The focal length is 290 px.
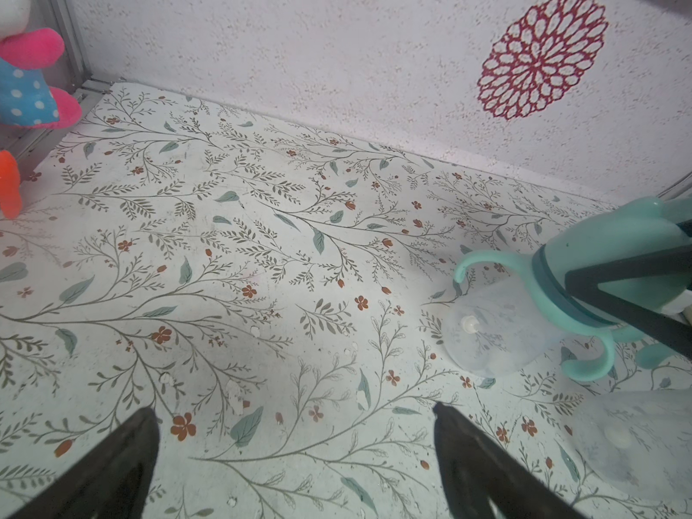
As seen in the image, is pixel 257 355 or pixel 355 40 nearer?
pixel 257 355

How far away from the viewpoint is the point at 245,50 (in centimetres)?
44.1

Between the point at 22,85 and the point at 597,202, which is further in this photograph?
the point at 597,202

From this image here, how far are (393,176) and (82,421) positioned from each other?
1.551 ft

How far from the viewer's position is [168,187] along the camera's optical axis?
334 mm

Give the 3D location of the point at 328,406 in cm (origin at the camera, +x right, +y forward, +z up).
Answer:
(-1.8, 26.0, -12.3)

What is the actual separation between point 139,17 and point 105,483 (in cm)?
57.7

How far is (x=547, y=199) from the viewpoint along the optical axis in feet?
1.986

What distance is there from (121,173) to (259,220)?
180mm

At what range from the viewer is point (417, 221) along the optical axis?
1.466ft

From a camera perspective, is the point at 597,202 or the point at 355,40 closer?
the point at 355,40

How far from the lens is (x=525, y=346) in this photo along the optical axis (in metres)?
0.283

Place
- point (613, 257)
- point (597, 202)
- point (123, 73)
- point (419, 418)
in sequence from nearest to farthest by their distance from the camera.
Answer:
point (613, 257), point (419, 418), point (123, 73), point (597, 202)

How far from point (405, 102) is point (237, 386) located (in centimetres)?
49.7

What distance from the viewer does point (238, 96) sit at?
1.598 feet

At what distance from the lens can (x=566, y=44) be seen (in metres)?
0.485

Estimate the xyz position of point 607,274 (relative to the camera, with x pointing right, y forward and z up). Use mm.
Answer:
(157, 204, -8)

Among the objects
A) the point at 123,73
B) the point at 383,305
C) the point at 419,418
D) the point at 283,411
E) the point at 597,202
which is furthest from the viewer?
the point at 597,202

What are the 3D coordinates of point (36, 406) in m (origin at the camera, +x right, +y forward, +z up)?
(-0.229, 0.184, -0.103)

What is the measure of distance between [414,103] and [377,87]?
7.4cm

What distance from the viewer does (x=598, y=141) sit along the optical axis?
0.617 meters

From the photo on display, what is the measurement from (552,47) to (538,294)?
435 mm

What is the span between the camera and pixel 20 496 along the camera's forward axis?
15.9 cm
